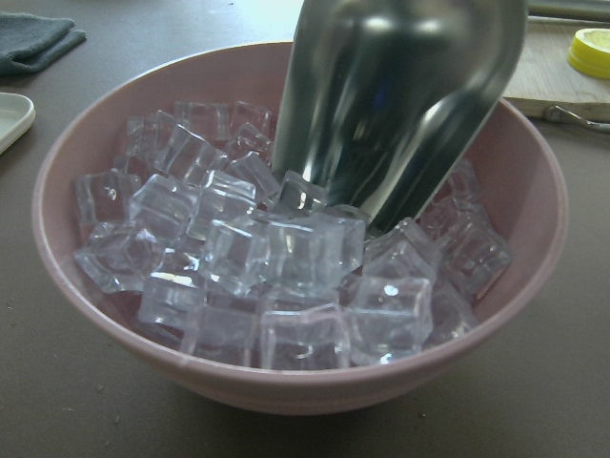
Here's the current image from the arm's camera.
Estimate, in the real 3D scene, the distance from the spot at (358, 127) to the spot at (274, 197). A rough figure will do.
Roughly 5 centimetres in a straight line.

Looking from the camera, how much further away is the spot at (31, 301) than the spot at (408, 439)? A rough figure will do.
About 5 centimetres further away.

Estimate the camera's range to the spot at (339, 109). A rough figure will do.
It's 19 centimetres away.

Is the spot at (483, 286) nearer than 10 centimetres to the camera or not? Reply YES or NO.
NO.

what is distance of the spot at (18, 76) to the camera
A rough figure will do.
Roughly 42 centimetres from the viewpoint.

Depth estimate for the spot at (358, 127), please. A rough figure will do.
Around 19 centimetres.

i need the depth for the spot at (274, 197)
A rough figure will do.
Close to 21 centimetres.

